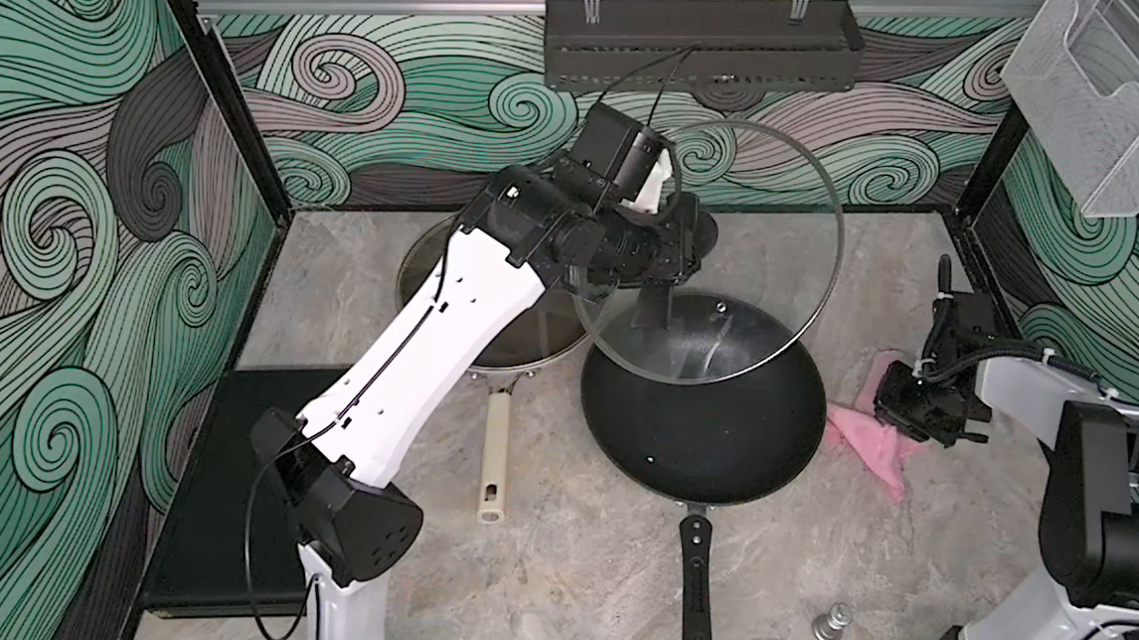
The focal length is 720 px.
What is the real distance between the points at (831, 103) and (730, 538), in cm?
66.9
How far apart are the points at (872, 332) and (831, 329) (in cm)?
5.9
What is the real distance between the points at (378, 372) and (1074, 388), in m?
0.53
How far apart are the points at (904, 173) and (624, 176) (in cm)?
84.5
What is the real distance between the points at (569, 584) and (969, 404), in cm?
48.7
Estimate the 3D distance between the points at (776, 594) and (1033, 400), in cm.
39.3
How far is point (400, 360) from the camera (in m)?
0.47
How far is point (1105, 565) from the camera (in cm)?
47.0
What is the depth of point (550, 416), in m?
0.99
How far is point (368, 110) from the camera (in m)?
1.13
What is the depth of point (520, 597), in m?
0.83
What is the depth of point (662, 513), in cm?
89.5
